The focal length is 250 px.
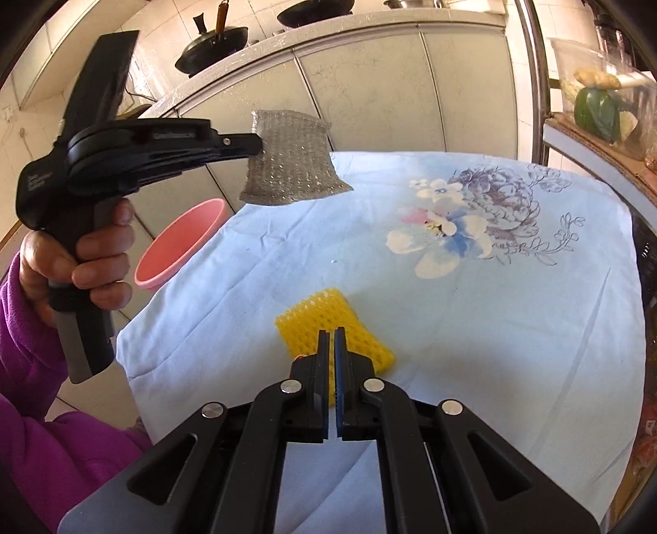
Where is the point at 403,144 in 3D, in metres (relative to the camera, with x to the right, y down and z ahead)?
(0.248, -0.424, 0.747)

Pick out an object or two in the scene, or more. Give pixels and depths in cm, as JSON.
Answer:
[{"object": "desk", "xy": [492, 328], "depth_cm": 14.3}]

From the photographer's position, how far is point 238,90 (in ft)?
1.842

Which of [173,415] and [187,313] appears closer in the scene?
[173,415]

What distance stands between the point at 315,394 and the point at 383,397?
2.3cm

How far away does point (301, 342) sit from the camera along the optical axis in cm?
17.1

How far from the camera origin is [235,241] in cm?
32.3

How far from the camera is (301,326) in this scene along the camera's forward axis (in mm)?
180

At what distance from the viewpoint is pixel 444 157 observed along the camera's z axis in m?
0.278

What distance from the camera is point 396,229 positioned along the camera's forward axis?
23.8 cm

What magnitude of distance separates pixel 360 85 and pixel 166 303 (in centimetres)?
73.9

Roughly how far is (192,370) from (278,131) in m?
0.236

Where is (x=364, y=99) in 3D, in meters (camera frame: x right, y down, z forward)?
(0.106, -0.519, 0.632)

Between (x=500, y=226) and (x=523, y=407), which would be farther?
(x=500, y=226)

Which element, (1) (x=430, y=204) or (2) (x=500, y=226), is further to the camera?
(1) (x=430, y=204)

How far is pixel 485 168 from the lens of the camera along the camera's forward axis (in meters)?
0.231

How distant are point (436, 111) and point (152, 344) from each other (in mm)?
939

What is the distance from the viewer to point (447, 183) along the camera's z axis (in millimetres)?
259
